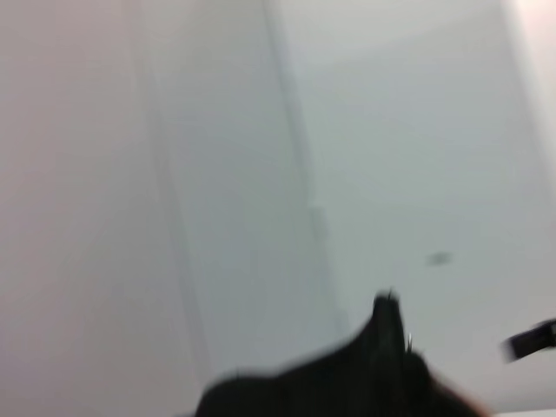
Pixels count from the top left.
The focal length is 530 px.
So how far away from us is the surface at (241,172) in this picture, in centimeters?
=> 90.5 cm
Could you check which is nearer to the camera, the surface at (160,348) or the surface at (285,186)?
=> the surface at (160,348)
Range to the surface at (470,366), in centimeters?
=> 90.9 cm
